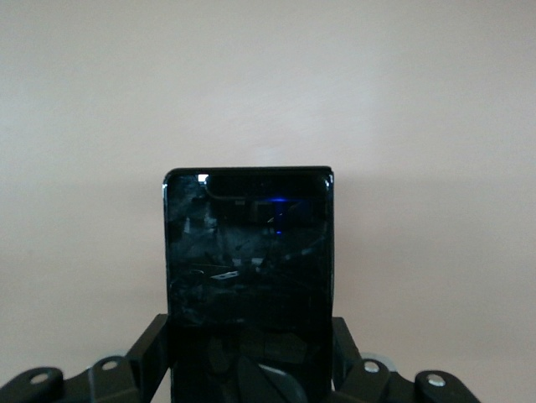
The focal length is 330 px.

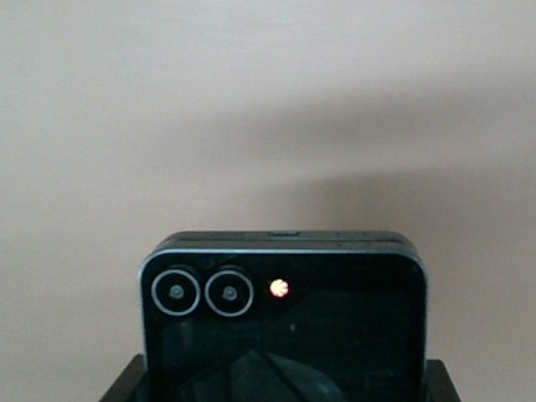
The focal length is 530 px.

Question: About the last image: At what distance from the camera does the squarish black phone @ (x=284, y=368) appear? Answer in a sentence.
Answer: From the lens, the squarish black phone @ (x=284, y=368) is about 13.5 centimetres away.

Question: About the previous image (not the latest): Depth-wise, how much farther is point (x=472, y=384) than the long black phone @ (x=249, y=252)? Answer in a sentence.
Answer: The depth of point (x=472, y=384) exceeds that of the long black phone @ (x=249, y=252) by 17.4 centimetres.

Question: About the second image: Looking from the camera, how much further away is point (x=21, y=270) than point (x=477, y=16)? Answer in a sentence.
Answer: The additional distance from the camera to point (x=21, y=270), beyond point (x=477, y=16), is 7.0 centimetres.

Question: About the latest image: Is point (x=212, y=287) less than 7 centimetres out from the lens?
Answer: No.

